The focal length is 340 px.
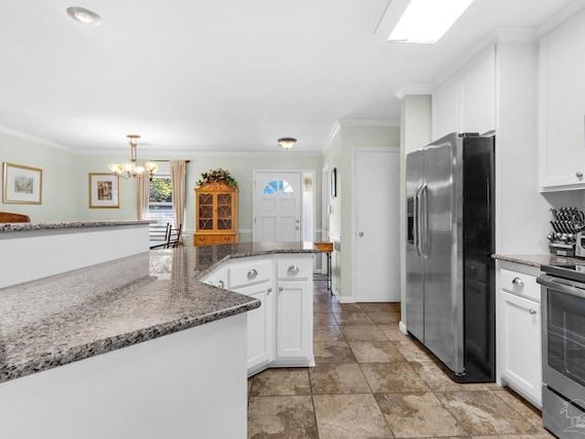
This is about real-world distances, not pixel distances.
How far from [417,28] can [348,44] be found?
1.75ft

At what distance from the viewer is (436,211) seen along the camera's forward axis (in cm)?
251

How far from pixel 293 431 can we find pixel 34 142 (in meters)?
6.00

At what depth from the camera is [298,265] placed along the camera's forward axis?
2.47m

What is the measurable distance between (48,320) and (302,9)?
2108 millimetres

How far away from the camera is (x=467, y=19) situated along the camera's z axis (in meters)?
2.20

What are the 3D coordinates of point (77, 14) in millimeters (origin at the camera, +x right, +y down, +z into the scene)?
(-1337, -1274, 2144)

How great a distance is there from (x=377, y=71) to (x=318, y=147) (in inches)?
130

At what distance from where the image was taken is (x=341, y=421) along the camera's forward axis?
6.17ft

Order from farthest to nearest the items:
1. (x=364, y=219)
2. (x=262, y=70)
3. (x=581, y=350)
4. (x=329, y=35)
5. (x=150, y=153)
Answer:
1. (x=150, y=153)
2. (x=364, y=219)
3. (x=262, y=70)
4. (x=329, y=35)
5. (x=581, y=350)

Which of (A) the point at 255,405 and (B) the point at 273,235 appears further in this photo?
(B) the point at 273,235

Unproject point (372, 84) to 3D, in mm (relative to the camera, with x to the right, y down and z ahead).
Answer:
(774, -1299, 3281)

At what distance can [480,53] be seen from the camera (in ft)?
8.15

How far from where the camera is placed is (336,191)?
4.89m

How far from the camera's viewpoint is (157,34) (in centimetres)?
238

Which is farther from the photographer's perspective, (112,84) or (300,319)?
(112,84)

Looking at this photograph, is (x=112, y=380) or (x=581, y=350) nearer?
(x=112, y=380)

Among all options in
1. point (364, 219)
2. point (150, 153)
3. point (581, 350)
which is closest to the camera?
point (581, 350)

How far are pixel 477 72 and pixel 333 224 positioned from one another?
9.99ft

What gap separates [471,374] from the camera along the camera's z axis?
7.50ft

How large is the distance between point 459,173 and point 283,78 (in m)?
1.79

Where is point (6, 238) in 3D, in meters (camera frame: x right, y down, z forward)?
(-0.91, 0.06, 1.10)

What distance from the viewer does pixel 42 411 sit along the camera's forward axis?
0.59 metres
